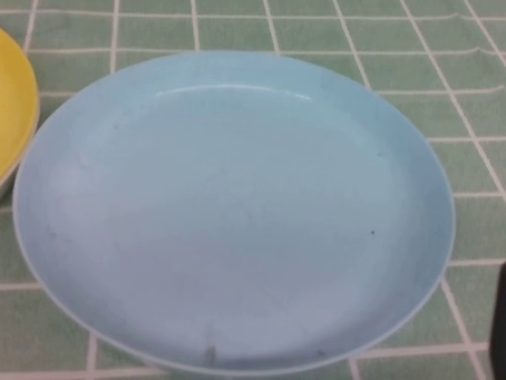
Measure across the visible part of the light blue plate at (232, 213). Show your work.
Physical size: about 18.3 cm
Edges: (15, 213), (453, 213)
Size in the image = 453 - 15 = 438 px
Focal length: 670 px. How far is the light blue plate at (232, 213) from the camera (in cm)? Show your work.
Depth = focal length * physical size / size in the image = 670 * 18.3 / 438 = 28.0 cm
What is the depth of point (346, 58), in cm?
40.0
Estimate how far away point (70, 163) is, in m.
0.306
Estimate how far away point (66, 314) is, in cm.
23.5
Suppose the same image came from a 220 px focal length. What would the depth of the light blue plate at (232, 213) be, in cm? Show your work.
Depth = focal length * physical size / size in the image = 220 * 18.3 / 438 = 9.2 cm
